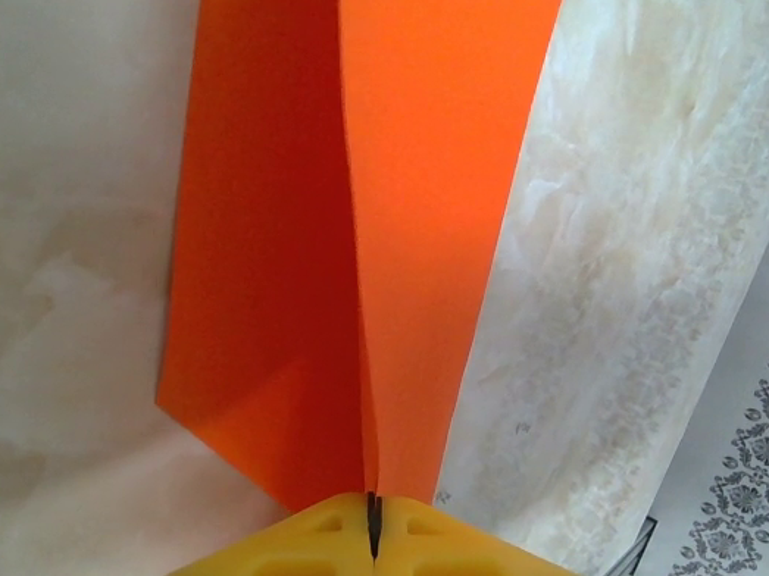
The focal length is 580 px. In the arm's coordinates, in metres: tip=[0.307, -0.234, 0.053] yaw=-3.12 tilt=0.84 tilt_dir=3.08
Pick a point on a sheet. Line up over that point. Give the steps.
Sheet: pixel (366, 224)
Where the gripper would land: (278, 456)
Gap right in the image: about 0.027 m
Gap up in the image: about 0.037 m
Image right, in the arm's axes = (cos(yaw), sin(yaw)) = (cos(-3.12), sin(-3.12)) = (-1.000, -0.022)
Image up, in the arm's axes = (-sin(yaw), cos(yaw)) = (0.022, -1.000)
Move = gap right * image right + gap up * image up = 0.027 * (-1.000, -0.022) + 0.037 * (0.022, -1.000) = (-0.026, -0.038) m
Goal = tip + move = (0.307, -0.234) + (-0.026, -0.038) = (0.281, -0.272) m
Distance to move = sqrt((-0.026)^2 + (-0.038)^2) = 0.046 m
Lined up to begin with (within 0.02 m)? 0.046 >= 0.02, so no
